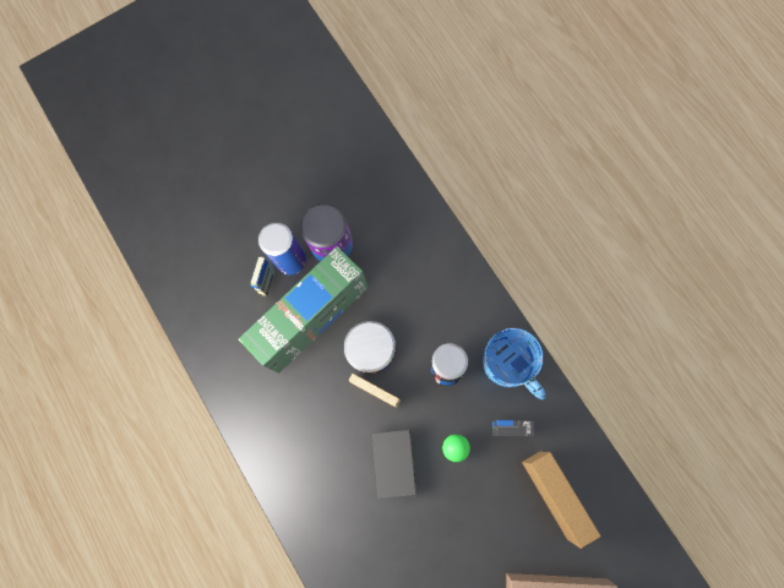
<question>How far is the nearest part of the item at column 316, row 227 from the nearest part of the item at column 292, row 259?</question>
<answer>Roughly 13 millimetres.</answer>
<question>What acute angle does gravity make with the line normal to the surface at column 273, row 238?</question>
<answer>Roughly 0°.</answer>
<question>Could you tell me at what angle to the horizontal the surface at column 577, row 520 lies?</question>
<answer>Roughly 0°.</answer>
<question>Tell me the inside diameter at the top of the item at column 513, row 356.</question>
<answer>Roughly 85 millimetres.</answer>
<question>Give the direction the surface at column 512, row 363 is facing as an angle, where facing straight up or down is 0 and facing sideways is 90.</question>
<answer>Roughly 0°.</answer>
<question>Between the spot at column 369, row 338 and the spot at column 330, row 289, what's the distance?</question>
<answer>Roughly 118 millimetres.</answer>
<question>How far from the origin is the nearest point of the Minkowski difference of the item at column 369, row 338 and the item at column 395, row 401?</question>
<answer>Roughly 11 millimetres.</answer>
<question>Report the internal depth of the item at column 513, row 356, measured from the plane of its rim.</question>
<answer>Roughly 78 millimetres.</answer>
